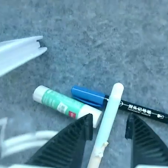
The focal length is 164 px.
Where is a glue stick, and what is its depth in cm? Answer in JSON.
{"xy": [62, 105], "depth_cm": 18.1}
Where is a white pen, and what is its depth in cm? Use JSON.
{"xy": [106, 117], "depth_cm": 16.9}
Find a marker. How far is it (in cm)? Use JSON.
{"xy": [130, 107], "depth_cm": 17.3}
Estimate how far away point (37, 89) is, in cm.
19.0
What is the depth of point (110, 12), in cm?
18.8
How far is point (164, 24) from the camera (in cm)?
17.5
